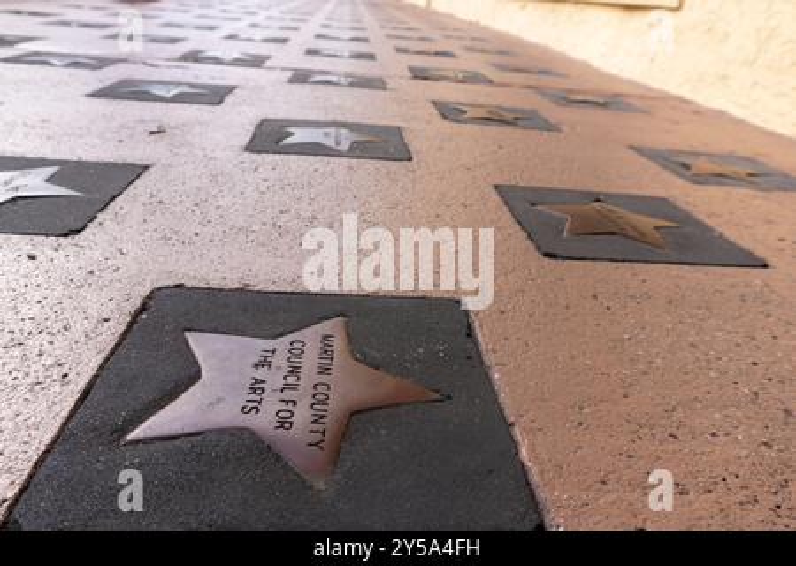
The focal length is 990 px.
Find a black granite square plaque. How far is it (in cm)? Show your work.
Position in the image: (618, 229)
Edge pixels: (508, 207), (766, 264)
Span in the image = sqrt((766 - 508)**2 + (264 - 207)**2) = 264 px
Real span ~ 28.7 cm
Distance = focal length * real span / span in the image = 990 * 28.7 / 264 = 107.6 cm
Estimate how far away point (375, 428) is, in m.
0.70
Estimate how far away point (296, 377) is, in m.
0.74
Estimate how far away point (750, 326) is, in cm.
88.3
